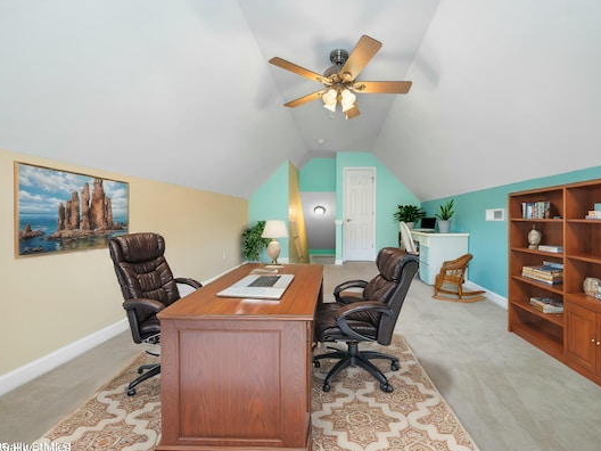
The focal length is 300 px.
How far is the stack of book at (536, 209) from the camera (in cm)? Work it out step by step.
Edge pixels: (521, 210), (551, 210)
Actual span: about 29.3 cm
Span in the image = 551 - 521 = 30 px
Depth = focal length * actual span / span in the image = 300 * 29.3 / 30 = 293.0 cm
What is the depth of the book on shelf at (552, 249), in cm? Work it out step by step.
Edge pixels: (537, 248), (563, 249)
Actual span: about 23.0 cm
Span in the image = sqrt((563 - 537)^2 + (249 - 248)^2) = 26 px
Depth = focal length * actual span / span in the image = 300 * 23.0 / 26 = 265.4 cm
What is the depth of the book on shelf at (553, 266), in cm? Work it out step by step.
Edge pixels: (541, 264), (563, 267)
Actual span: about 21.6 cm
Span in the image = sqrt((563 - 541)^2 + (267 - 264)^2) = 22 px
Depth = focal length * actual span / span in the image = 300 * 21.6 / 22 = 294.5 cm
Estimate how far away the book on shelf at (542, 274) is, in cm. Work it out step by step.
Edge pixels: (522, 269), (562, 278)
Actual span: about 39.5 cm
Span in the image = sqrt((562 - 522)^2 + (278 - 269)^2) = 41 px
Depth = focal length * actual span / span in the image = 300 * 39.5 / 41 = 289.0 cm
